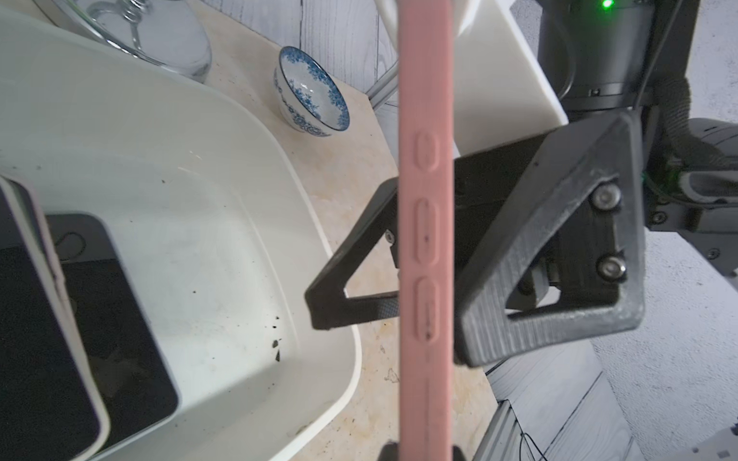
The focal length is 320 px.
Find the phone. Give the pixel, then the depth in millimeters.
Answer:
(426, 264), 59 millimeters

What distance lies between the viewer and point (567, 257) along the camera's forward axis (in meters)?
0.096

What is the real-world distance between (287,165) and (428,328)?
0.290 meters

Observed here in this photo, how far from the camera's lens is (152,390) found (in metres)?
0.232

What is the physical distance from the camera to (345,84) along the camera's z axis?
717 millimetres

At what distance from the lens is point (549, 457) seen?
612 mm

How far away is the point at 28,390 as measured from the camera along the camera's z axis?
16.8cm

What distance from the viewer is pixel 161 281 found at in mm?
277

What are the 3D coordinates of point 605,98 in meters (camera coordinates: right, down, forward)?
(0.114, -0.059, 0.149)

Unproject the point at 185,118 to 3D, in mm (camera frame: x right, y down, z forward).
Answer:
(-152, -87, 310)

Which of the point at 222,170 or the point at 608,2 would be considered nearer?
the point at 608,2

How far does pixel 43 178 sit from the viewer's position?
25.8 cm

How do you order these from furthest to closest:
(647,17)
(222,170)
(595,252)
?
1. (222,170)
2. (647,17)
3. (595,252)

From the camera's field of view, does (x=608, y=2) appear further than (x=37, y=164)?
No

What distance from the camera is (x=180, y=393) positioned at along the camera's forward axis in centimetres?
24.4

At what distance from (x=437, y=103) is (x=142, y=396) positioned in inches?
10.40

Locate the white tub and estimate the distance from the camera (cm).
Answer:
(259, 189), 34.3 cm

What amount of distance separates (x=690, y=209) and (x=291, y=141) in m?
0.446

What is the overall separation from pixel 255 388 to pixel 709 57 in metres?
0.747
